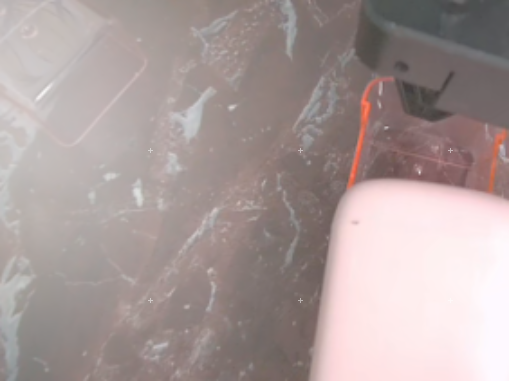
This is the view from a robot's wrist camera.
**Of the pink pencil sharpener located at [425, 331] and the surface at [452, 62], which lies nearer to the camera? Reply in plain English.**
For the pink pencil sharpener located at [425, 331] versus the surface at [452, 62], closer to the camera is the surface at [452, 62].

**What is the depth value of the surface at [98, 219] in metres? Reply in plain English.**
Seen from the camera, the surface at [98, 219] lies at a depth of 0.212 m.

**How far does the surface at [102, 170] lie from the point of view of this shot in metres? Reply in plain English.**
In this image, the depth of the surface at [102, 170] is roughly 0.219 m.

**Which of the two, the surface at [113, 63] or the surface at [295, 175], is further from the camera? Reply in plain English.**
Of the surface at [113, 63] and the surface at [295, 175], the one with the larger depth is the surface at [113, 63].

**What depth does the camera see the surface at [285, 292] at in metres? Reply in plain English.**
Measured from the camera, the surface at [285, 292] is 0.188 m away.

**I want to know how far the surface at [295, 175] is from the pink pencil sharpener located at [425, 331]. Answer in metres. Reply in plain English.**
The 3D distance between the surface at [295, 175] and the pink pencil sharpener located at [425, 331] comes to 0.110 m.

